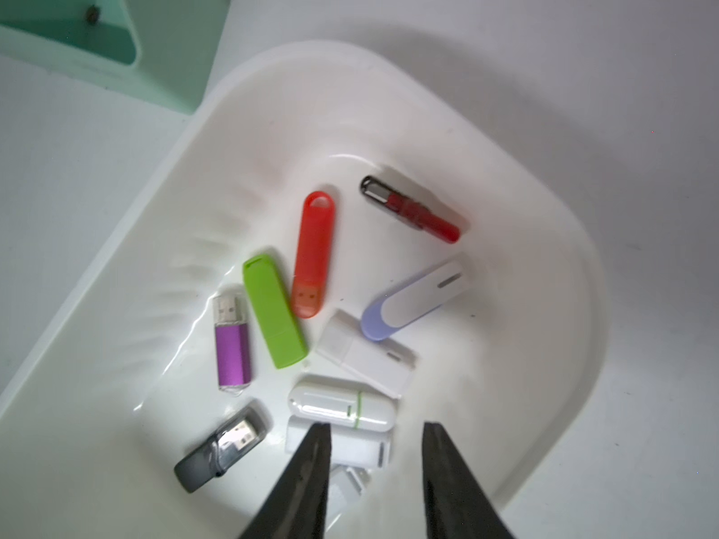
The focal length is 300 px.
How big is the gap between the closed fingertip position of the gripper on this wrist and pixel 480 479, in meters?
0.085

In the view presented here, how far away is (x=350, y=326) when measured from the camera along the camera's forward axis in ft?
0.543

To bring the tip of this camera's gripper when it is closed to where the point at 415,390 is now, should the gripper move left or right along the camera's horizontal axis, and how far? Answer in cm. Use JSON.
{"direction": "right", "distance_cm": 2.7}

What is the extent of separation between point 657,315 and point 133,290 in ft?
0.840

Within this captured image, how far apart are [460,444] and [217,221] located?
6.55 inches

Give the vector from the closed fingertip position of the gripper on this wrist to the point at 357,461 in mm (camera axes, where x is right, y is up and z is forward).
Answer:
(-5, -48, 71)

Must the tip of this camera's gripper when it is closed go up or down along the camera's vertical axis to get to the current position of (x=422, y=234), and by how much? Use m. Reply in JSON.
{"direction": "up", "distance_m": 0.068}

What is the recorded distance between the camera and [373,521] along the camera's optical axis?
0.167 metres

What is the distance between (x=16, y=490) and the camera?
0.444 ft

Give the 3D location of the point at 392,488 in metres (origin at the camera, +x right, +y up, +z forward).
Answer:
(0.019, -0.112, 0.166)

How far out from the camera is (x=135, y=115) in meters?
0.182

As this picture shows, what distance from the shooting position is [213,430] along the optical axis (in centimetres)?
17.8

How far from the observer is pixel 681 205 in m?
0.149

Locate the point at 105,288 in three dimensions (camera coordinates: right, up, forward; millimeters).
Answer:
(-103, -7, 126)

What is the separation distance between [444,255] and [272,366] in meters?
0.112

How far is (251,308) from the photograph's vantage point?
175mm

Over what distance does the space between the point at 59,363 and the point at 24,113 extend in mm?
160

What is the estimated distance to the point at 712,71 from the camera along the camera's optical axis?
148 millimetres

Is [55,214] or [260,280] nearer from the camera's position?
[260,280]

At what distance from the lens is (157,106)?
0.180 m

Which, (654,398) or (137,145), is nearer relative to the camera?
(654,398)

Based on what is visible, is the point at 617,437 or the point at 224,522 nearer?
the point at 617,437

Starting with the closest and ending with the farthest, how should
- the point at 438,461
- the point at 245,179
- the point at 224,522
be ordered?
1. the point at 438,461
2. the point at 245,179
3. the point at 224,522

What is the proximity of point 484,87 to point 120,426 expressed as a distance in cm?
27.6

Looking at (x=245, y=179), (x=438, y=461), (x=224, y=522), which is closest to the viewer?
(x=438, y=461)

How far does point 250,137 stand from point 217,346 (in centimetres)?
10.5

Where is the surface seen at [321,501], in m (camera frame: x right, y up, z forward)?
(-0.010, -0.059, 0.083)
